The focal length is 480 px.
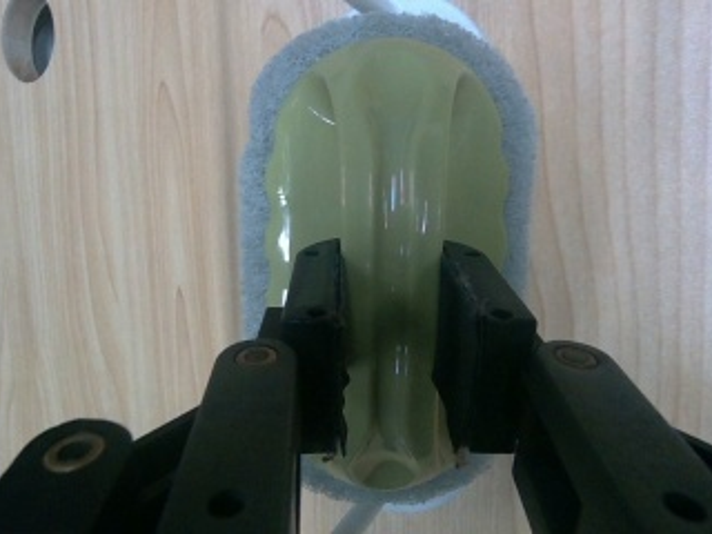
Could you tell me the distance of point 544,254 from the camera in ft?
0.53

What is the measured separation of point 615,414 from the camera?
6.1 centimetres

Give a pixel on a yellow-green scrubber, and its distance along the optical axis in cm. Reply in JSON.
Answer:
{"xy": [388, 210], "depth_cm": 9.2}

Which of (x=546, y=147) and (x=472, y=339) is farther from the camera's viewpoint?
(x=546, y=147)

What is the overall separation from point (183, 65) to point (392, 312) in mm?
181

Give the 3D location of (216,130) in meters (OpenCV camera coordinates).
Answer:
(-0.062, -0.061, 0.213)

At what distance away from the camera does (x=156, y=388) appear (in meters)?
0.25

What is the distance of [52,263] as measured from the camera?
10.95 inches

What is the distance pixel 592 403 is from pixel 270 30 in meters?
0.19

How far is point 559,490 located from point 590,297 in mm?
106

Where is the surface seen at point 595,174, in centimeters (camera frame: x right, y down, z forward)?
(7.4, -2.9, 15.1)

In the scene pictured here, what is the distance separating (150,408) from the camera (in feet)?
0.83

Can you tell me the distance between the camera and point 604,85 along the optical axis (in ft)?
0.48

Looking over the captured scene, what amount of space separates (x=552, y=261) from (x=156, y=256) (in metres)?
0.18

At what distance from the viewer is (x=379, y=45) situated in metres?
0.09

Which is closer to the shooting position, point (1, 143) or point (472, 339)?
point (472, 339)

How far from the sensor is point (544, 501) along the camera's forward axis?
0.222 ft

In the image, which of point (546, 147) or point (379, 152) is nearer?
point (379, 152)
